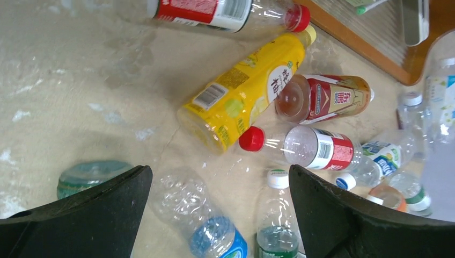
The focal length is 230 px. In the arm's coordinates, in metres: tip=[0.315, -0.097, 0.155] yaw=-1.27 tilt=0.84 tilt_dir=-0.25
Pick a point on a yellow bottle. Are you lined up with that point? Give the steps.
Yellow bottle: at (220, 113)
Where the gripper would land if lowered straight down: (162, 135)
Gap right in the picture ≈ 0.038 m
Gap up in the picture ≈ 0.029 m
Picture right, in the arm's axes = (cos(yaw), sin(yaw)) = (cos(-1.27), sin(-1.27)) = (0.296, -0.955)
Picture up, in the arm's axes = (-sin(yaw), cos(yaw)) = (0.955, 0.296)
Move = gap right × picture right + gap up × picture up = 0.038 × (0.296, -0.955) + 0.029 × (0.955, 0.296) = (0.039, -0.028) m
Goal = tip + move = (0.315, -0.097) + (0.039, -0.028) = (0.354, -0.125) m
Length of the move = √(0.039² + (-0.028)²) = 0.048 m
Lined up (within 0.02 m)? 0.048 ≥ 0.02, so no
